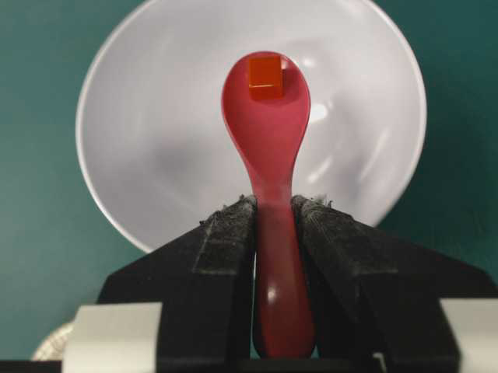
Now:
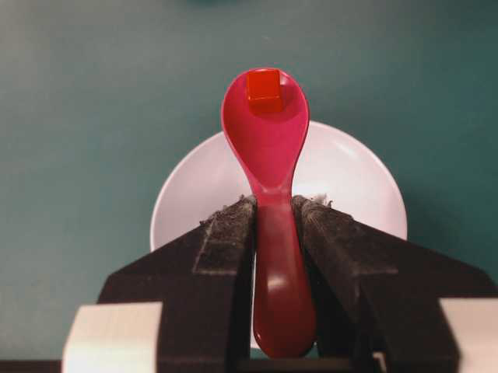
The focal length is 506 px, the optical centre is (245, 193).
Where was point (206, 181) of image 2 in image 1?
[156, 58]
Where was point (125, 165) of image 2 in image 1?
[57, 43]
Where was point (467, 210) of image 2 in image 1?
[495, 86]
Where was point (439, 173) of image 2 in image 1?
[460, 40]
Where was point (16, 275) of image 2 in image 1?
out of view
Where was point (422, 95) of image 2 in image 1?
out of view
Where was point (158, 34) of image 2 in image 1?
out of view
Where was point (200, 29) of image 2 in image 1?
out of view
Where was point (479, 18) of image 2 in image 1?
out of view
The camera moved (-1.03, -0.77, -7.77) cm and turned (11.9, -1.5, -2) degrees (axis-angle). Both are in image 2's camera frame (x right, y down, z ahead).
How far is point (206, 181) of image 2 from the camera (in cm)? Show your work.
In image 1: (156, 58)
Lens distortion: small
Corrected for the turn = (156, 58) rotated by (-11.9, 1.5, 2) degrees = (175, 164)
Parallax in x = 175 - 206 = -31 px
Pixels from centre = 175 - 245 = -70 px
Depth = (focal length * move right - pixels from centre * move ahead) / parallax = (506 * (-1.03) - (-70) * (-7.77)) / (-31) = (-521.18 - 543.9) / (-31) = -1065.08 / (-31) = 34.4 cm
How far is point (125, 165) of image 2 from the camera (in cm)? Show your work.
In image 1: (57, 43)
Lens distortion: small
Corrected for the turn = (57, 43) rotated by (-11.9, 1.5, 2) degrees = (82, 147)
Parallax in x = 82 - 125 = -43 px
Pixels from centre = 82 - 245 = -163 px
Depth = (focal length * move right - pixels from centre * move ahead) / parallax = (506 * (-1.03) - (-163) * (-7.77)) / (-43) = (-521.18 - 1266.51) / (-43) = -1787.69 / (-43) = 41.6 cm
